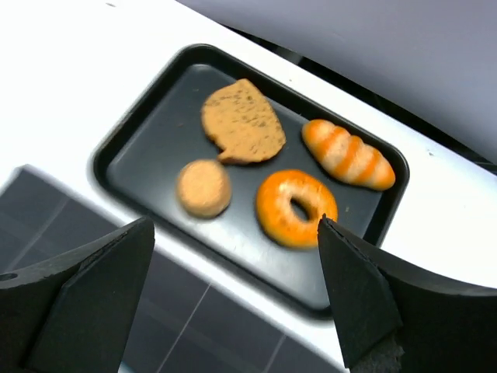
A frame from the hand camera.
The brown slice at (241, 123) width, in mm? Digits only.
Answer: 88
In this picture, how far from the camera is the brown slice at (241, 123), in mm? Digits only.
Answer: 380
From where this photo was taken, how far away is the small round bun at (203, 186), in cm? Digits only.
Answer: 33.8
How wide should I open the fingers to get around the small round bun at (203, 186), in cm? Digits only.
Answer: 6.2
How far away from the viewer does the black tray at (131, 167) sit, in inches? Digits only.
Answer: 14.7
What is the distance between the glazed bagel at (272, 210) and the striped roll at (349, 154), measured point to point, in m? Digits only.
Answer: 0.119
